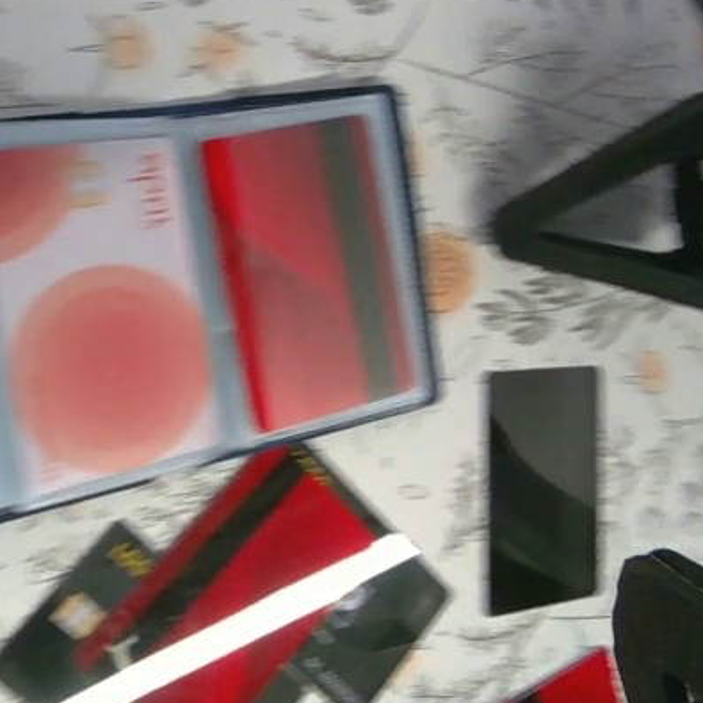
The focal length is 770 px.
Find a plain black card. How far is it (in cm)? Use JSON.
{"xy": [541, 399], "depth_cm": 27.4}
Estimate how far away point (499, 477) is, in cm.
26.7
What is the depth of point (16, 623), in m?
0.208
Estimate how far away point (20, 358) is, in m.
0.190
